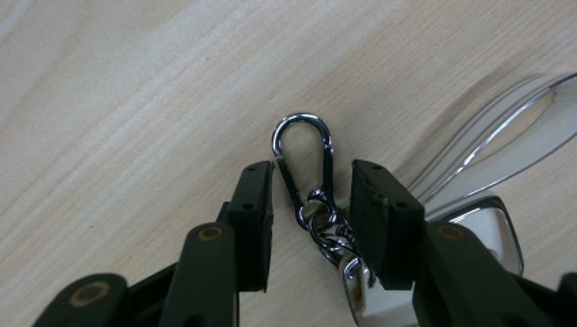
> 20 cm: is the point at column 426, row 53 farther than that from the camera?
No.
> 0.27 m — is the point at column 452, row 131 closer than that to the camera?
Yes.
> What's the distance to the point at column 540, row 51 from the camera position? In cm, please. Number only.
10.7
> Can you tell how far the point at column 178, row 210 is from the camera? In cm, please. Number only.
11.7
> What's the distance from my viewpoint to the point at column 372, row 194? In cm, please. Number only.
7.9
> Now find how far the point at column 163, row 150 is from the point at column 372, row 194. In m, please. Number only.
0.078
